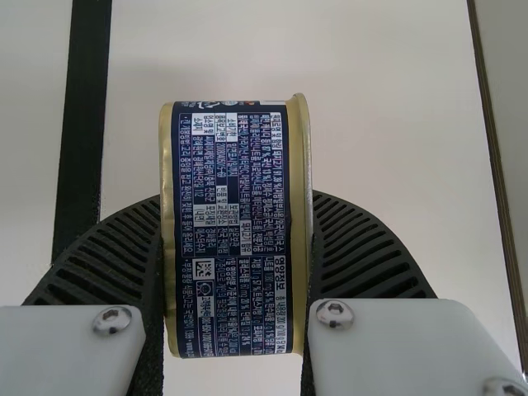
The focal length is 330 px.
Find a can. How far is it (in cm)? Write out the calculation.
Location: (237, 220)
Edge pixels: (233, 101), (241, 355)
Size in pixels = √((241 - 233)² + (355 - 101)²) = 254 px
True size ≈ 7.5 cm
Depth = focal length × true size / size in pixels = 330 × 7.5 / 254 = 9.7 cm
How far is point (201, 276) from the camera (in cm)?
9.3
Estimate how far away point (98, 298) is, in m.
0.075
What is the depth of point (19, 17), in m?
0.203
